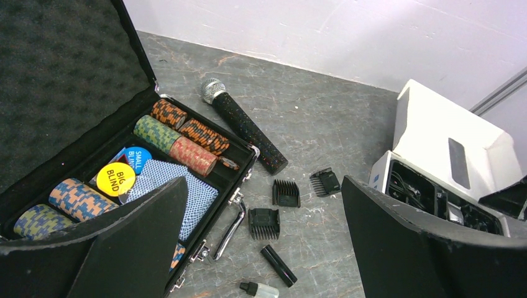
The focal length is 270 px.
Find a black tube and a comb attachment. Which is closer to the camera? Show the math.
Black tube: at (284, 272), depth ≈ 39.0 cm
Comb attachment: at (264, 217), depth ≈ 43.1 cm
Comparison: 39.0 < 43.1
Closer: black tube
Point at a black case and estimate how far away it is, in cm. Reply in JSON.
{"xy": [79, 90], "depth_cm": 36.6}
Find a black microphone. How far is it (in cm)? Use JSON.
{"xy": [216, 97], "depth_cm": 51.4}
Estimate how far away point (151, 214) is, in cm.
10.2
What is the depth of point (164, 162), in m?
0.42
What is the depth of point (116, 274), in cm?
7.9
